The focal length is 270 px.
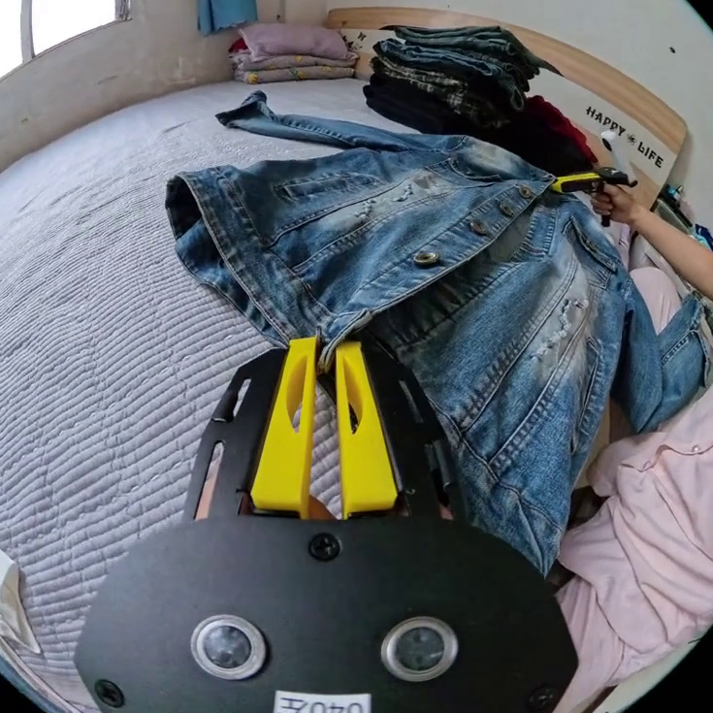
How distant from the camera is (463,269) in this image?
0.244 metres

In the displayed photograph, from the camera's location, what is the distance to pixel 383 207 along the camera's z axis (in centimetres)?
28.1

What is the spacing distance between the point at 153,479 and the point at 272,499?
5.39 inches

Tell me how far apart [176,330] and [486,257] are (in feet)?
1.020

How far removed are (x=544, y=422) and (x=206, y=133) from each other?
821 mm

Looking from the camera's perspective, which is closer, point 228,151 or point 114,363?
point 114,363

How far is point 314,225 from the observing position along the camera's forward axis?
248mm

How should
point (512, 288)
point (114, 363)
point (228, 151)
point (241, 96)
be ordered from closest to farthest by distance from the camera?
point (114, 363), point (512, 288), point (228, 151), point (241, 96)

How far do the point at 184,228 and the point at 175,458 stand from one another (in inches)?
9.05

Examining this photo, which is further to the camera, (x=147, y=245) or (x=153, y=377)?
(x=147, y=245)

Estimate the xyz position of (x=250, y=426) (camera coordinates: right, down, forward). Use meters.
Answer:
(-0.032, 0.022, 0.079)

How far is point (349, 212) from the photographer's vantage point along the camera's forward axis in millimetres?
266

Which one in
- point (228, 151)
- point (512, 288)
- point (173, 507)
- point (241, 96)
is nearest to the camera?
point (173, 507)

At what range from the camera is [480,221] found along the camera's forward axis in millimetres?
283

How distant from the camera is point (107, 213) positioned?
0.265 m

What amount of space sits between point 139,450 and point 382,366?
6.72 inches

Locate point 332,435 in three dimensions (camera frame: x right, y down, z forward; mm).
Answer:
(-15, 51, 172)

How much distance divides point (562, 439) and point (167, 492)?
26.9 cm

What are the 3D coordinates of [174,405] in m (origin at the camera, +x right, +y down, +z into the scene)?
(-0.125, 0.036, 0.161)

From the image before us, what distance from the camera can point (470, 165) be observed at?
0.434 m

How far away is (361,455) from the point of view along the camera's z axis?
0.076m

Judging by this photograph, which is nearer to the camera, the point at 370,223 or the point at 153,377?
the point at 153,377

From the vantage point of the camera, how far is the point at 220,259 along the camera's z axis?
0.224 m
